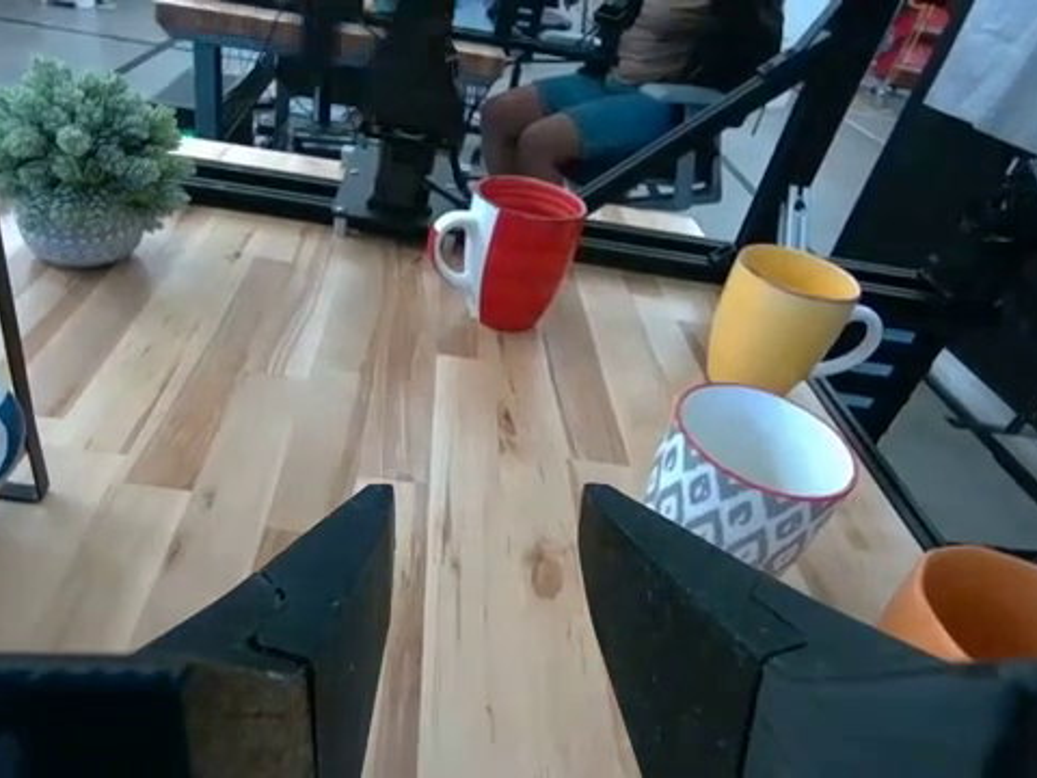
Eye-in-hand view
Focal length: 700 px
depth of the pale handle @ <867, 316>	20.4 in
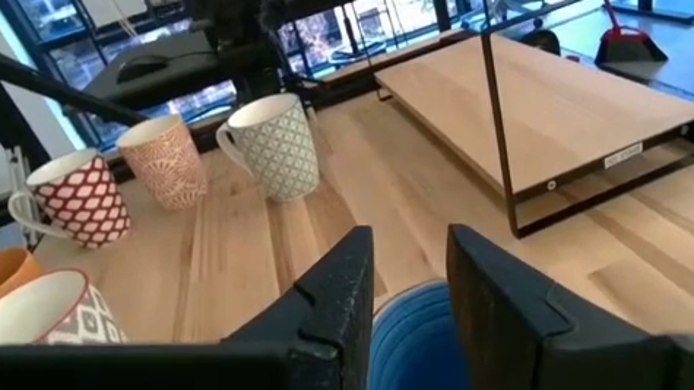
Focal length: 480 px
depth of the red-and-white checked mug @ <73, 189>	20.9 in
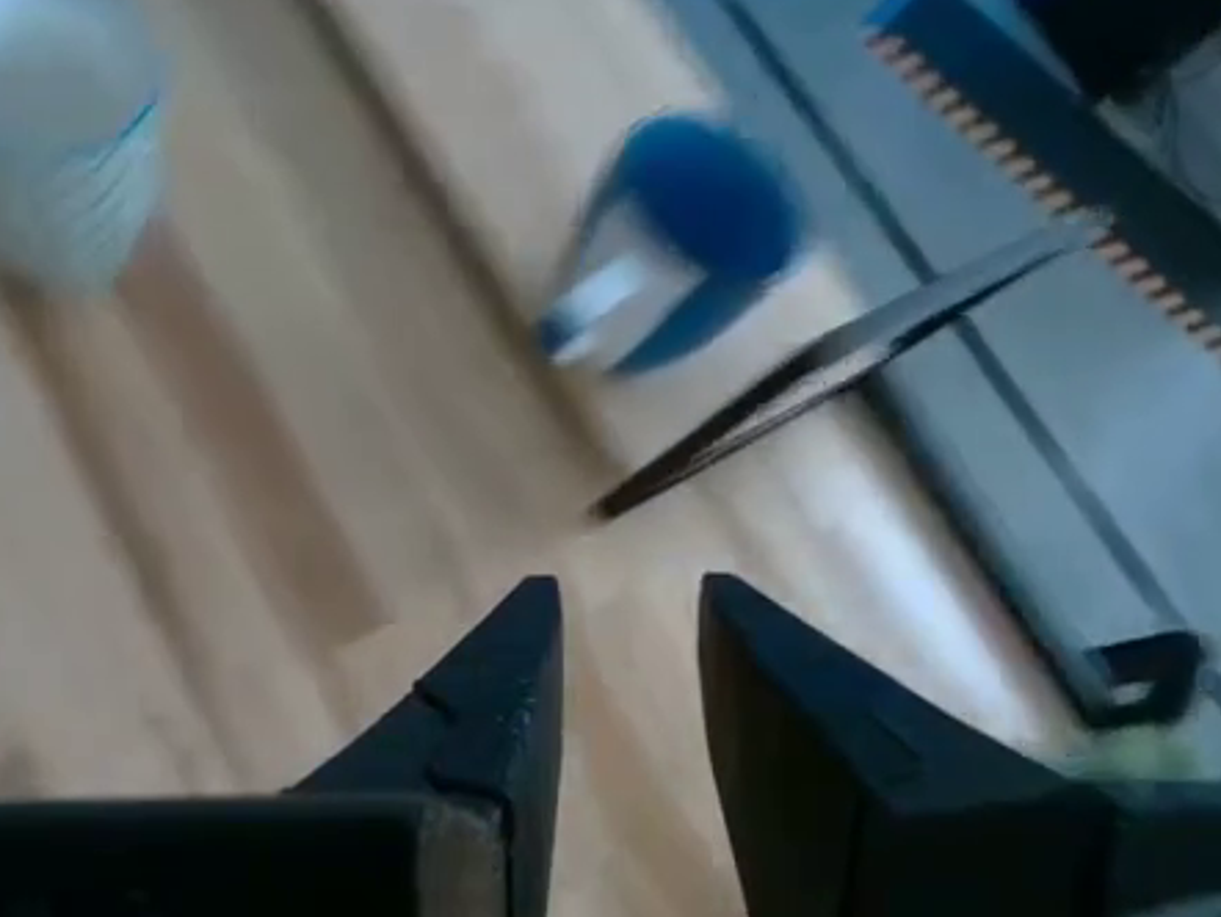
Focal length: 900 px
depth of the blue mug	14.6 in
